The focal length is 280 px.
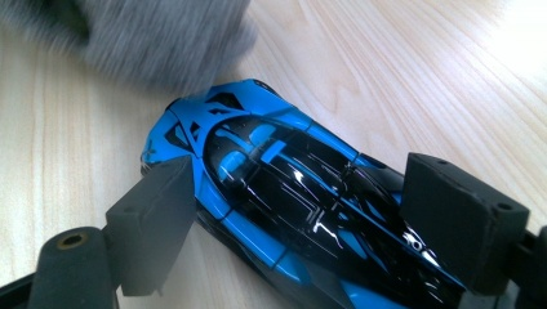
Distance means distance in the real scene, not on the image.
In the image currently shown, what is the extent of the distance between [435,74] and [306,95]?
9.2cm

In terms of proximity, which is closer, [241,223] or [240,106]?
[241,223]

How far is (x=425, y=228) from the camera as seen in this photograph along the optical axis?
80mm

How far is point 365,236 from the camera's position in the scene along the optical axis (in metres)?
0.095

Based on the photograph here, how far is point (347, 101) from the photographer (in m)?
0.168

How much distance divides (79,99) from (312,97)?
0.440 ft

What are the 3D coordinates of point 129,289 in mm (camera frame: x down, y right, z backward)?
(31, -33, -64)

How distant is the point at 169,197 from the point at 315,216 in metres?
0.050

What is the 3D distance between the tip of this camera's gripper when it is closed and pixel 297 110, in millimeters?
32

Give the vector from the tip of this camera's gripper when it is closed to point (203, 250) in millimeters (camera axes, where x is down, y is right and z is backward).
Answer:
(34, -38, -7)

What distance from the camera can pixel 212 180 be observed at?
108 millimetres

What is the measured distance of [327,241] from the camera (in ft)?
0.310

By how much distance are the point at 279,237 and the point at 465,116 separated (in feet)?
0.466

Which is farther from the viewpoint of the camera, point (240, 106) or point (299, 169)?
point (240, 106)

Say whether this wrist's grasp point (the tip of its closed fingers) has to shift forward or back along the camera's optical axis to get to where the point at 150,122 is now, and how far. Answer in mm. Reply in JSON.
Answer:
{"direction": "forward", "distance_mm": 40}

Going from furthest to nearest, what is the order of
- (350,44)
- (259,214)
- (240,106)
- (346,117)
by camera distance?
1. (350,44)
2. (346,117)
3. (240,106)
4. (259,214)

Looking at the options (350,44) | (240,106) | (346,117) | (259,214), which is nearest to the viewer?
(259,214)

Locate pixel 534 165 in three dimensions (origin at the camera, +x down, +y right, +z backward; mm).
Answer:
(6, 142, -151)

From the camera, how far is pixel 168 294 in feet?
0.360

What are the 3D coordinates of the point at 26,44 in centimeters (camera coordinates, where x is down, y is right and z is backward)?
(-7.1, -15.9, -17.9)

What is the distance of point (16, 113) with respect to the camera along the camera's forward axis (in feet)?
0.495

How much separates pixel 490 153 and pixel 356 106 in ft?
0.253

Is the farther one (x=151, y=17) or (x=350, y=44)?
(x=350, y=44)

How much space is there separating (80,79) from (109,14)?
0.256 ft

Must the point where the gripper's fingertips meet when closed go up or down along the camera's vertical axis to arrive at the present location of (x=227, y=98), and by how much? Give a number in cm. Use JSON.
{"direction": "up", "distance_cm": 3.3}

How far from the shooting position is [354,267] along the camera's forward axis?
9.2 centimetres

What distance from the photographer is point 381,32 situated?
20.6 centimetres
